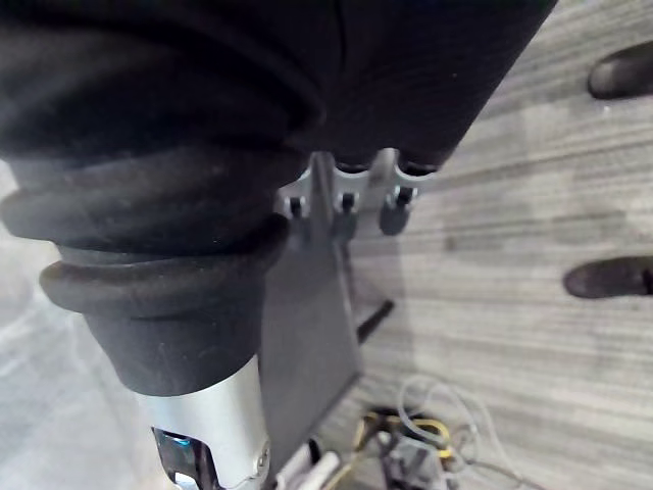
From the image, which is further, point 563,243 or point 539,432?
point 539,432

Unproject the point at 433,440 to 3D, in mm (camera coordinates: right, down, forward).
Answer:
(302, 486, 821)

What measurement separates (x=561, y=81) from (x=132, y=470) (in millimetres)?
730

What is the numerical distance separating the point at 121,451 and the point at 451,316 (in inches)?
25.25

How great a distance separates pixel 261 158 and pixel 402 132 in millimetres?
39

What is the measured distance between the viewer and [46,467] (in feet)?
0.79

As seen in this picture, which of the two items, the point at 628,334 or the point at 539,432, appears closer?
the point at 628,334

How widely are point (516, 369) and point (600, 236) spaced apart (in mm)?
316

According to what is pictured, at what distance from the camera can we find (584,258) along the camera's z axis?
517mm

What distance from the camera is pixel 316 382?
503 mm

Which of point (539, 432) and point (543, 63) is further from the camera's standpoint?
point (539, 432)

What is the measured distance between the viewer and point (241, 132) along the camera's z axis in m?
0.05

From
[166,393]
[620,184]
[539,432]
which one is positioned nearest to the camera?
[166,393]

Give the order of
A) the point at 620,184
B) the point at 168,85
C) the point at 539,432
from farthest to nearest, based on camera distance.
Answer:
1. the point at 539,432
2. the point at 620,184
3. the point at 168,85

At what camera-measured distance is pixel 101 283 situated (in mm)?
52

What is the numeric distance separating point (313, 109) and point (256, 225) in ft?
0.08

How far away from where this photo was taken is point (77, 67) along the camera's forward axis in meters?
0.04

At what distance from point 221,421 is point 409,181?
0.10 m

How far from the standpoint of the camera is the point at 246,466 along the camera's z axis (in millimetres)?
81

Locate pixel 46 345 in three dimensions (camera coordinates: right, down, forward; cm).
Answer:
(-21.4, 6.9, 24.0)

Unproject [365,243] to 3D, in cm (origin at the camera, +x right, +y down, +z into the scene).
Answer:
(11.7, -3.5, 77.6)

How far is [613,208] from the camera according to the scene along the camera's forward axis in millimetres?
472

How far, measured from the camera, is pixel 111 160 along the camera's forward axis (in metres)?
0.04
